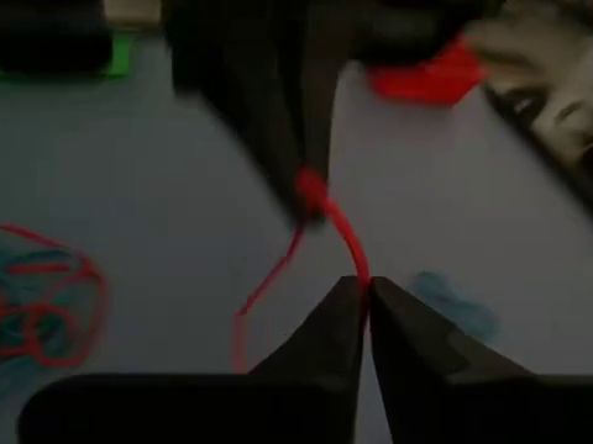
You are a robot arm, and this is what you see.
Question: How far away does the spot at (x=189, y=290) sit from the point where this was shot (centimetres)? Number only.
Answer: 27.6

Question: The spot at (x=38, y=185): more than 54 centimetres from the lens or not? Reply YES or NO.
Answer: NO.

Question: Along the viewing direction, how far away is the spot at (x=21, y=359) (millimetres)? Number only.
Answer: 225

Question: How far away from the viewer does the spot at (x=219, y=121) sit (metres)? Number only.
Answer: 0.413

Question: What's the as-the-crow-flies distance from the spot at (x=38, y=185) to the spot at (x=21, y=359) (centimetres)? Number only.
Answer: 13.9

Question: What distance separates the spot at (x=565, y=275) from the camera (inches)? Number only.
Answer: 14.4

